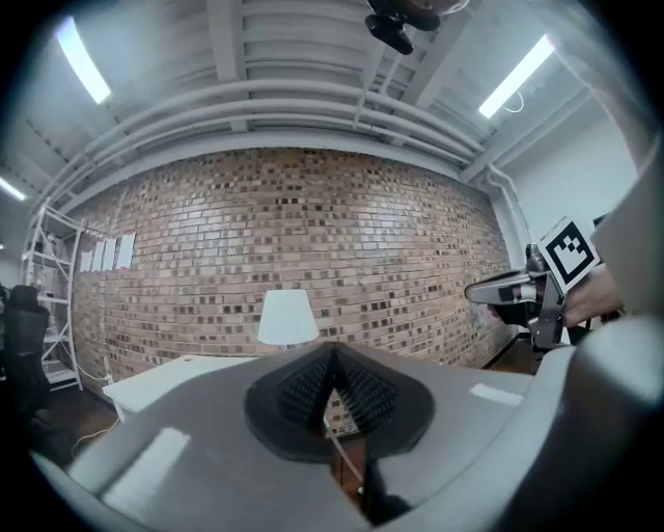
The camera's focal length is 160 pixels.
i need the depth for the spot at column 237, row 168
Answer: It's about 103.9 cm away.
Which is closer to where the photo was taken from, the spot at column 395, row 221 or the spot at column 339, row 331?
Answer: Going with the spot at column 339, row 331.
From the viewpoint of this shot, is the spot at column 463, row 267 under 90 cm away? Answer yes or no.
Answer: No.
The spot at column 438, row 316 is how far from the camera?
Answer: About 110.2 cm from the camera.
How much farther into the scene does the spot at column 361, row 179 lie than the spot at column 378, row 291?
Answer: Approximately 19.9 cm.
